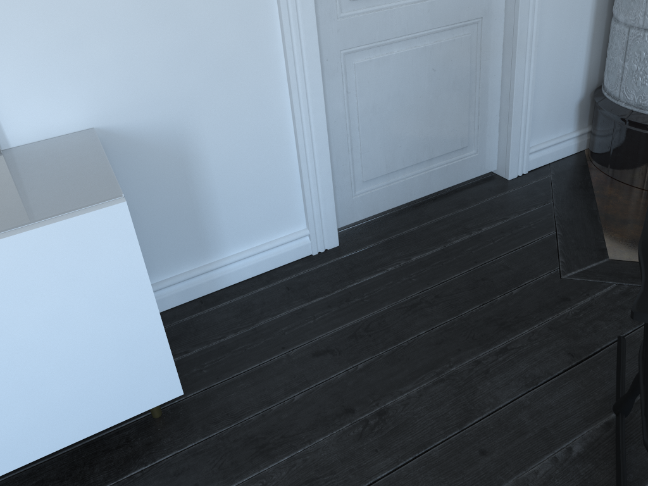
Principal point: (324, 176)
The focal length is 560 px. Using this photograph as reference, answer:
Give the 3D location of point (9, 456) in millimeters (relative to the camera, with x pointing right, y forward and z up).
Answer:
(-760, 1345, -676)

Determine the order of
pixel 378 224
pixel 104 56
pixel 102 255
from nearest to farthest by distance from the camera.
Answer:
1. pixel 102 255
2. pixel 104 56
3. pixel 378 224

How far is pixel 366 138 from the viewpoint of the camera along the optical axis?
2.26m

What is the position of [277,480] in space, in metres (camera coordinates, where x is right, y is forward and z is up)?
(-0.12, 1.40, -0.76)

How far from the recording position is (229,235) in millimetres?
2066

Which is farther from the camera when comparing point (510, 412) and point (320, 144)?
point (320, 144)

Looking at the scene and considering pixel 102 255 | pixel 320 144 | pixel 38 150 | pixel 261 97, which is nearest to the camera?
pixel 102 255

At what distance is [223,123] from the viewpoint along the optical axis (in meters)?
1.89

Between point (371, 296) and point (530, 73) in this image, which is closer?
point (371, 296)

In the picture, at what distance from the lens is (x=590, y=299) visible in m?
1.88

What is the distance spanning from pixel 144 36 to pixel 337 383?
46.7 inches

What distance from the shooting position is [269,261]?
7.11ft

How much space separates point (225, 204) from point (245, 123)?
310 mm

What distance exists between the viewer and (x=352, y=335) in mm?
1828

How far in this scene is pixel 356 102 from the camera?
2186mm

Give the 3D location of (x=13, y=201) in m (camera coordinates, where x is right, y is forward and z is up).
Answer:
(-4.59, 8.24, -0.37)

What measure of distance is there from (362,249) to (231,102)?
81cm

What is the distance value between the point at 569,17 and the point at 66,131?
6.91 feet

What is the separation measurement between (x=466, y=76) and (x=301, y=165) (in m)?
0.86

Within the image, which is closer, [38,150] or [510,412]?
[510,412]

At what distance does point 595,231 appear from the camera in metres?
2.21

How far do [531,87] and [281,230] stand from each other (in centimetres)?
129

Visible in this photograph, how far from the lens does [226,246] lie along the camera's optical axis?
208 cm
